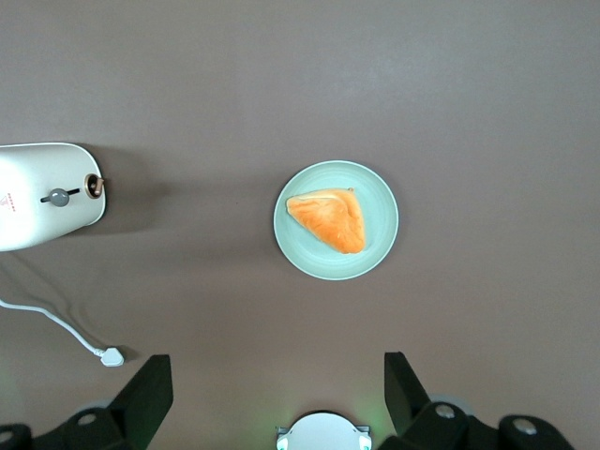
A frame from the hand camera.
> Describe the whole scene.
A camera looks down on a plain grey-brown surface with a round pale green plate holding a piece of bread. A white appliance that looks like a toaster is at the left edge, with a white cord and plug below it. Dark gripper parts and a rounded white object show along the bottom edge.
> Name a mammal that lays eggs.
The platypus is a mammal that lays eggs.
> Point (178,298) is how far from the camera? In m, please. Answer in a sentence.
Measured from the camera, point (178,298) is 0.650 meters away.
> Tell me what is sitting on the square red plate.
The plate is actually round and pale green, and it has a piece of bread on it.
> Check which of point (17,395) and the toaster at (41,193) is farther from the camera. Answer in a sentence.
Between the toaster at (41,193) and point (17,395), the one that lies farther from the camera is point (17,395).
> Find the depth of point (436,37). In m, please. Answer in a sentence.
The depth at point (436,37) is 0.523 meters.
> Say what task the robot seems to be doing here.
The robot seems to be doing a toast-making or food-handling task, with a piece of bread on a plate near what looks like a toaster.
